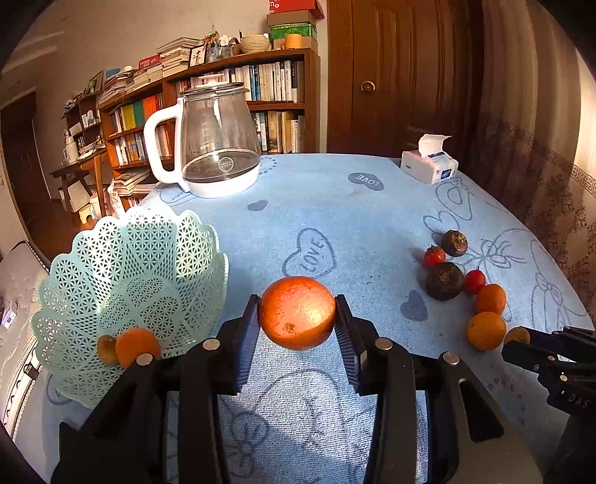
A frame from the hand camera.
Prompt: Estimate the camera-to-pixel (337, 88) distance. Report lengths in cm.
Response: 96.7

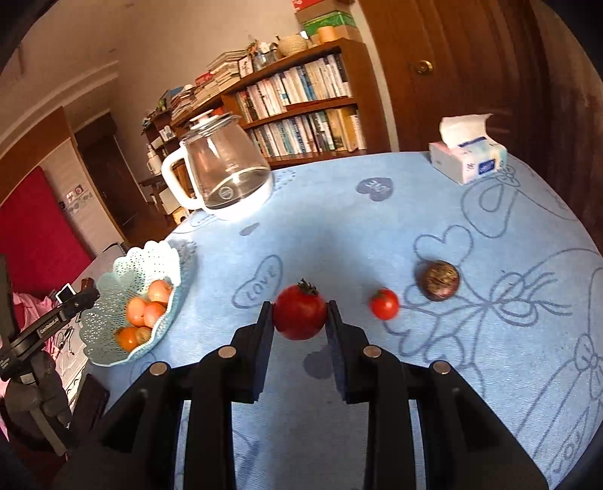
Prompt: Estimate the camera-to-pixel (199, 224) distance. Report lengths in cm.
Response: 44.9

